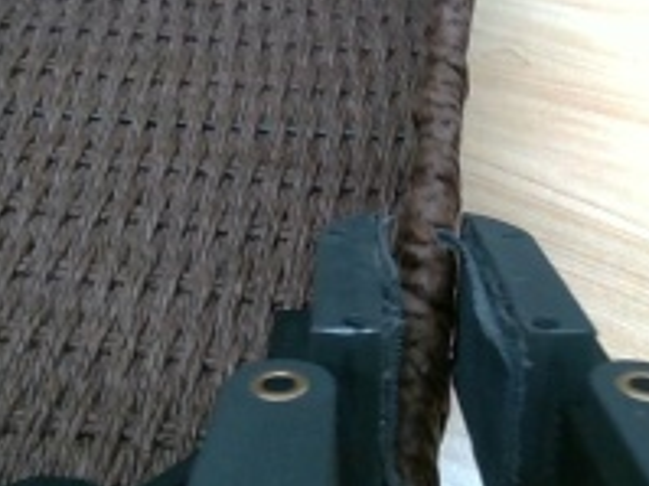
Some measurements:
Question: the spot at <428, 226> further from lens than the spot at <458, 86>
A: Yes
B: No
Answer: B

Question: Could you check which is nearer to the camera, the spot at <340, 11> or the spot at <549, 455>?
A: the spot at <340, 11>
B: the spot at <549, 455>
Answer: B

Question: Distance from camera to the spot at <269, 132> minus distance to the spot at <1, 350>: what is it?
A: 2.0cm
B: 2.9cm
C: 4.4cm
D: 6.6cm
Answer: C

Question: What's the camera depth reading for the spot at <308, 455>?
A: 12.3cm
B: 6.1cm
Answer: B

